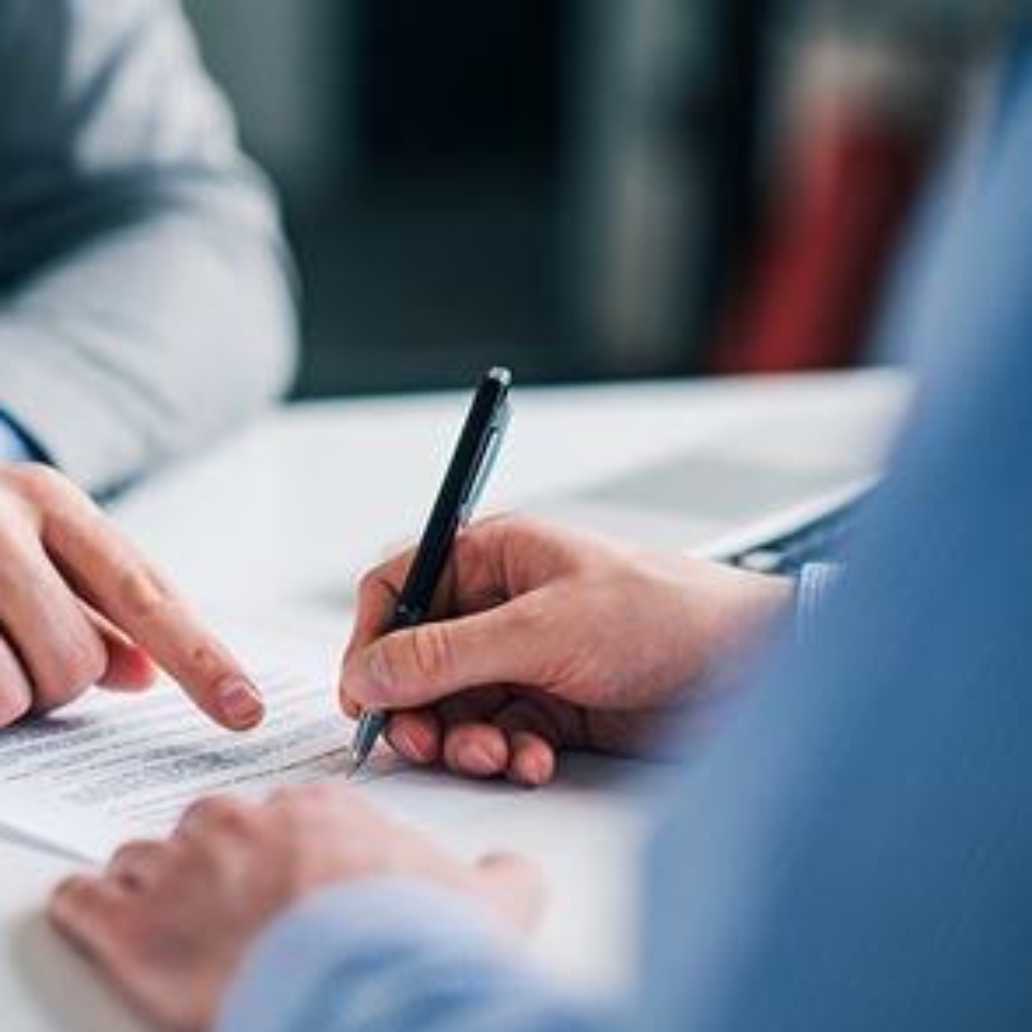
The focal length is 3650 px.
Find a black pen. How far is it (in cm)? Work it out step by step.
Pixel: (446, 526)
Edge pixels: (348, 774), (505, 369)
Span in the image = sqrt((505 - 348)^2 + (774 - 369)^2) = 434 px
Physical span ≈ 13.5 cm
Distance from the camera = focal length * physical span / span in the image = 3650 * 13.5 / 434 = 113.5 cm
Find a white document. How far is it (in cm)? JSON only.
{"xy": [15, 764], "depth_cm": 112.5}
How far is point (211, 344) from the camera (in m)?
1.552
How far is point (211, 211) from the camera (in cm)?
166.6
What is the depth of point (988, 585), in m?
0.843
